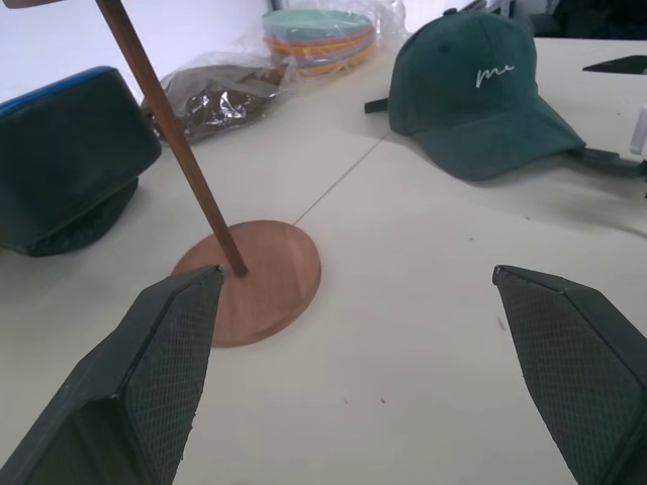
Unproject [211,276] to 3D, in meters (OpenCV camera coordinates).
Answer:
(-0.026, 0.007, 0.091)

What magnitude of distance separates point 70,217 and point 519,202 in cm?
41.7

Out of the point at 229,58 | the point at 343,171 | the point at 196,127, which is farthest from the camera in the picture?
the point at 229,58

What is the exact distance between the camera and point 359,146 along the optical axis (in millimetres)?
491

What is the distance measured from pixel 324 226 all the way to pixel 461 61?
227mm

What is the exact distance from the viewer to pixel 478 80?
1.344 feet

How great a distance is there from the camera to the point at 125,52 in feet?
0.715

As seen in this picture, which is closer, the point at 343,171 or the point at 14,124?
the point at 14,124

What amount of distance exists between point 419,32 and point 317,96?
0.195 meters

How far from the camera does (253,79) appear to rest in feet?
1.909

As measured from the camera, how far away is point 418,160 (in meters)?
0.450

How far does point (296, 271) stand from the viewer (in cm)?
34.0

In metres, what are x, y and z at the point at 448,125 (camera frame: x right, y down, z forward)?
(0.134, -0.130, 0.435)

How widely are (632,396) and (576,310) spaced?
1.6cm

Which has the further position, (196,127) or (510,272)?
(196,127)

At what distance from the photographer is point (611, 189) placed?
1.187 ft

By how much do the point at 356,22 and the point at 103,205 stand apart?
1.578ft

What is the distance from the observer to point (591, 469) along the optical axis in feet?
0.219

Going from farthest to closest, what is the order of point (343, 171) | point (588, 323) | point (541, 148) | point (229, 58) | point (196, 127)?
point (229, 58), point (196, 127), point (343, 171), point (541, 148), point (588, 323)

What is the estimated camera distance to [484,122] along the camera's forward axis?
1.359ft

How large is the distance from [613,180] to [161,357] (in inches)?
17.00

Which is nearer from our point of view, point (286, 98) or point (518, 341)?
point (518, 341)

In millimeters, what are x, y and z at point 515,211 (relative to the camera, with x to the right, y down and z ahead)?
(173, -30, 362)
